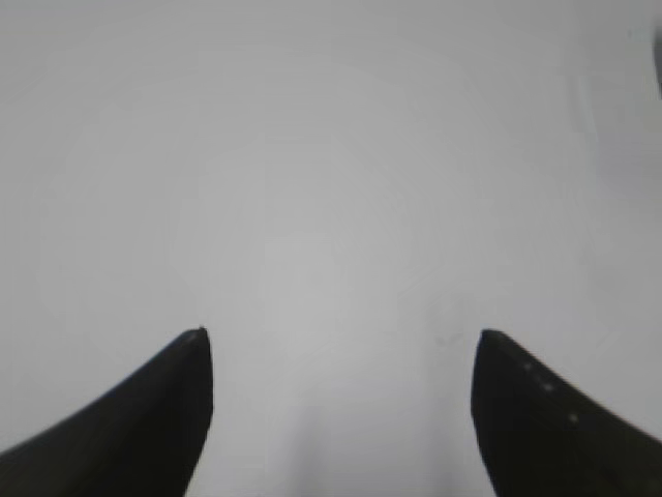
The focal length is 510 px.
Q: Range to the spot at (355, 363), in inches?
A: 12.8
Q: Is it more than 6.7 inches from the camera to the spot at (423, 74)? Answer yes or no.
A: yes
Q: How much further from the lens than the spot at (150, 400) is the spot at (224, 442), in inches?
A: 8.8
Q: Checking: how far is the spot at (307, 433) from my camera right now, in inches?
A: 12.3
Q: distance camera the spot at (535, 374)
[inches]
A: 3.7
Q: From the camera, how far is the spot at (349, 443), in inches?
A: 12.2
